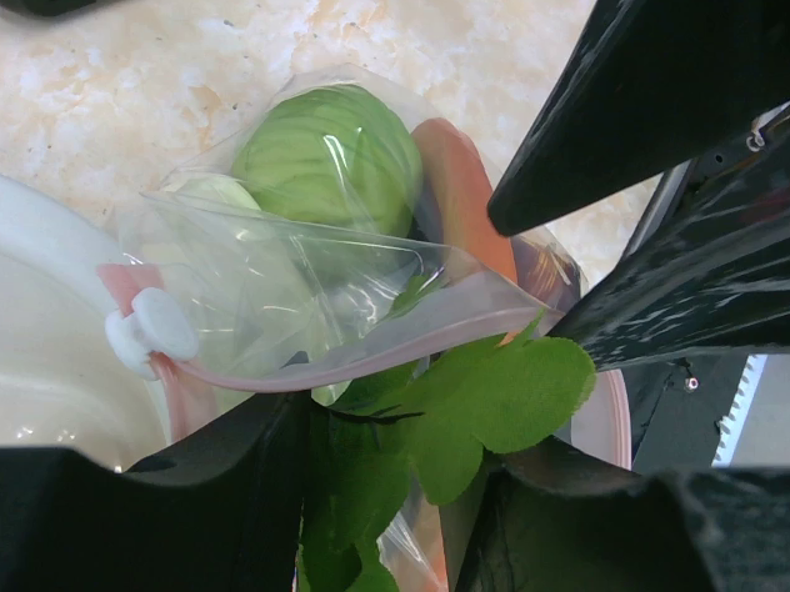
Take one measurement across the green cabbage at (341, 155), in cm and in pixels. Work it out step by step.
True size ≈ 7.7 cm
Edges: (248, 141), (420, 167)
Size in pixels = sqrt((420 - 248)^2 + (167 - 141)^2) = 174 px
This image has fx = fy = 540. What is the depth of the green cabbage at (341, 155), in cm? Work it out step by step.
Distance = focal length * true size / size in pixels = 540 * 7.7 / 174 = 23.9 cm
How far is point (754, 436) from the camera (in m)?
0.37
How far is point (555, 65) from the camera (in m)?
0.41
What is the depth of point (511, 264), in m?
0.24
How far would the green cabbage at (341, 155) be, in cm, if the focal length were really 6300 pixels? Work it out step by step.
Distance = focal length * true size / size in pixels = 6300 * 7.7 / 174 = 278.8 cm
